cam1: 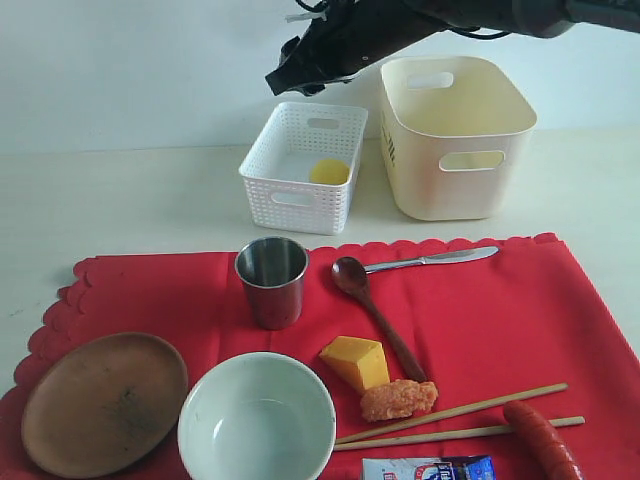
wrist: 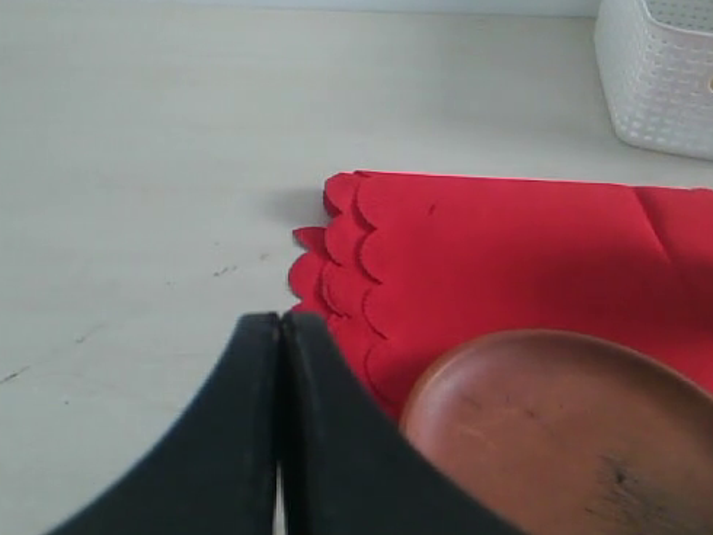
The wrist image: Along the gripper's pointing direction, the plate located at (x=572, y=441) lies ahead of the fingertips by 5.2 inches.
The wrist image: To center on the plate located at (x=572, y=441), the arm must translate right.
